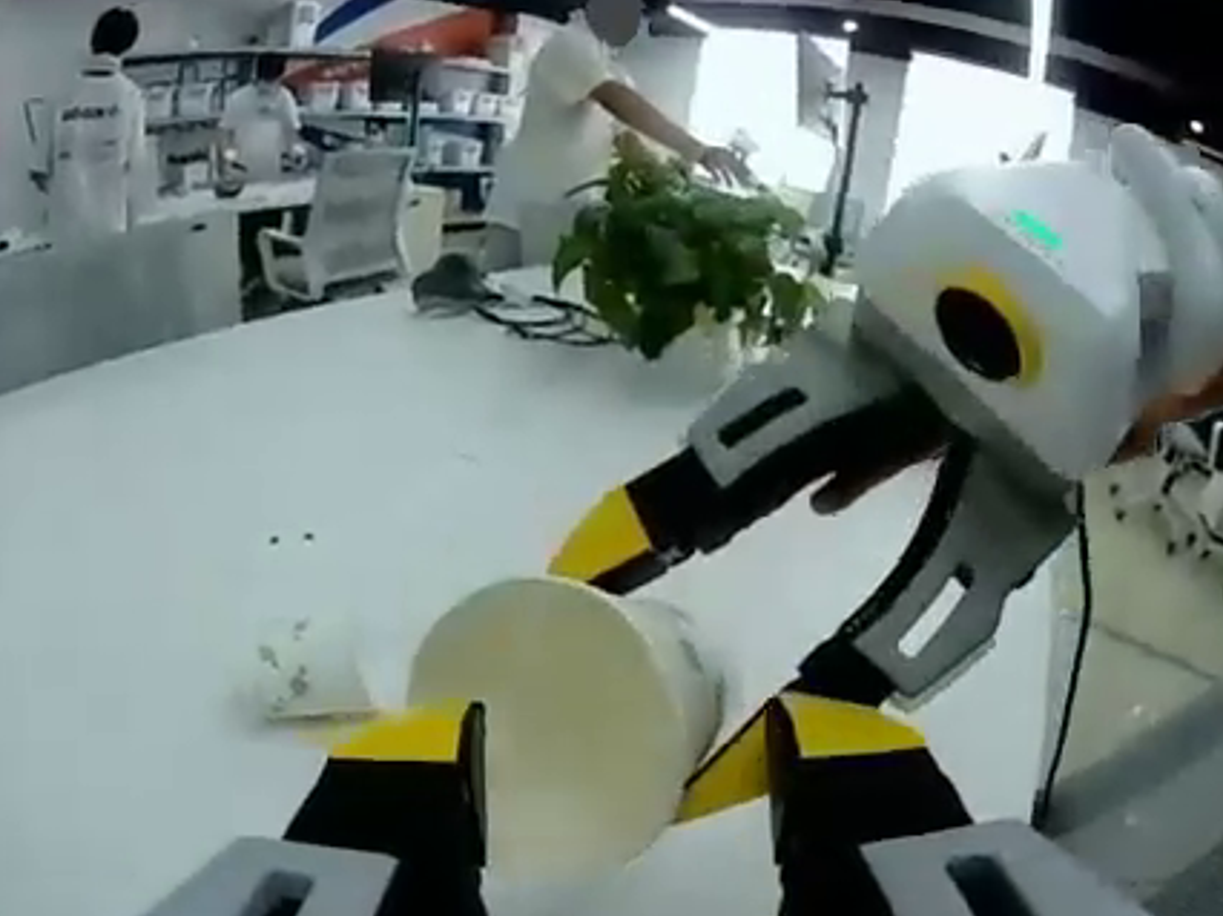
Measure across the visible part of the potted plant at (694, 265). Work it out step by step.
Real span ≈ 25.4 cm
Opposite edges: (638, 350), (740, 197)
Apparent span = √((740 - 638)² + (350 - 197)²) = 184 px
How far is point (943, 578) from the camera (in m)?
0.134
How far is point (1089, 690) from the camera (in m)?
1.370
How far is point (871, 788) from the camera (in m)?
0.070
